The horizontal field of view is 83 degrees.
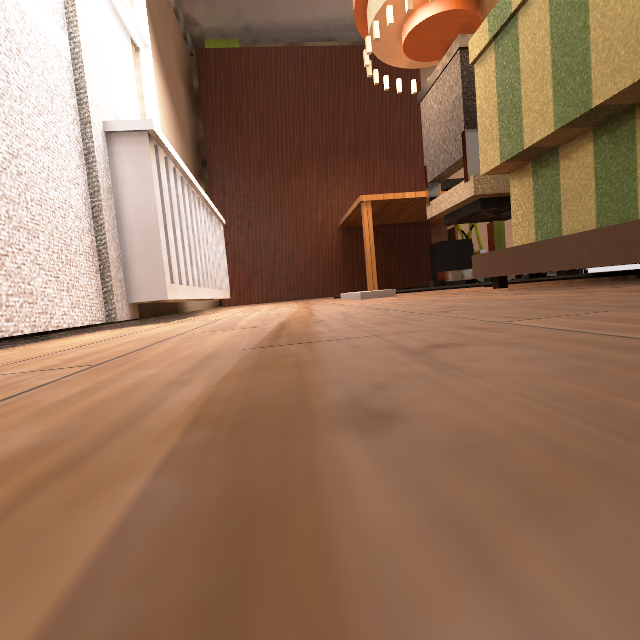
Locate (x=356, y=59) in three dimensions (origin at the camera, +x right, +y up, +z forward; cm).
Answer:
(35.4, 252.4, 351.6)

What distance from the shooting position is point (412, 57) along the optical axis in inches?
82.40

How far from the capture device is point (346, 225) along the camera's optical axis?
3529mm

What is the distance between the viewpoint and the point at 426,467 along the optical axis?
9.2cm

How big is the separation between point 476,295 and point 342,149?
298.9 centimetres

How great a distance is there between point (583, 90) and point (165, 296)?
4.376 ft

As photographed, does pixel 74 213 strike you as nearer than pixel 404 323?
No

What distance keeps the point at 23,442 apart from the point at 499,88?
5.628 feet

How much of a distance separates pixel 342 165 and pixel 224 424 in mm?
3773

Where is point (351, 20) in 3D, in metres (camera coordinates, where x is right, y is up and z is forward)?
(0.323, 3.073, 3.724)

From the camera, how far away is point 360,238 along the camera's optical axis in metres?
3.629

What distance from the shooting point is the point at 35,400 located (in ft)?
0.681

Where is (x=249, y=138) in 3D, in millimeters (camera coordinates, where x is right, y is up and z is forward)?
(-671, 1727, 3453)

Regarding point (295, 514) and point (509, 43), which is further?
point (509, 43)

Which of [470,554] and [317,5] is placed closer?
[470,554]

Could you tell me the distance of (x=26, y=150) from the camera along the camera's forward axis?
752 millimetres

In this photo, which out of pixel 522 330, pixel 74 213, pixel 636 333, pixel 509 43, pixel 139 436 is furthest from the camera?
pixel 509 43

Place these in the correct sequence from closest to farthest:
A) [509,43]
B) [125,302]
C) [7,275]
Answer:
1. [7,275]
2. [125,302]
3. [509,43]

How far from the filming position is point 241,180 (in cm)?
346.9

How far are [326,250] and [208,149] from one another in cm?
145.5

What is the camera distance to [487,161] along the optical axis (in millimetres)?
1477

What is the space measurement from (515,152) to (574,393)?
4.795 ft

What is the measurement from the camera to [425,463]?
94 millimetres
